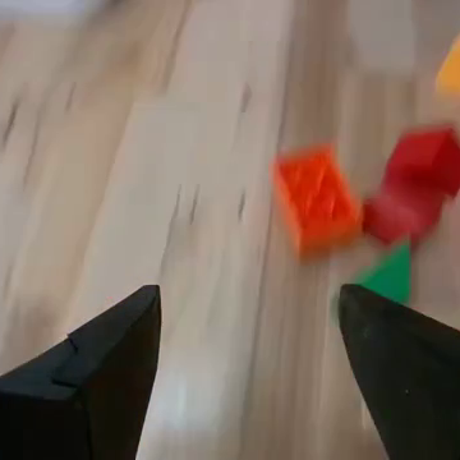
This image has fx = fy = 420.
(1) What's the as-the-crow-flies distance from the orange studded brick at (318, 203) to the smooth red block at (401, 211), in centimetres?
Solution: Around 4.0 centimetres, point to point.
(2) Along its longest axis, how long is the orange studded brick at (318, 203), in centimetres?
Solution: Somewhere around 5.2 centimetres.
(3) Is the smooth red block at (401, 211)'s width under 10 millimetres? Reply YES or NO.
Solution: NO
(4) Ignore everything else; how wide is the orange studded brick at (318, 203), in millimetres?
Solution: Looks like 34 millimetres.
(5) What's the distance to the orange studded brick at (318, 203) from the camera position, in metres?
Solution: Around 0.206 metres.
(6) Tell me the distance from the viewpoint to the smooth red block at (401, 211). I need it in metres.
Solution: About 0.200 metres.
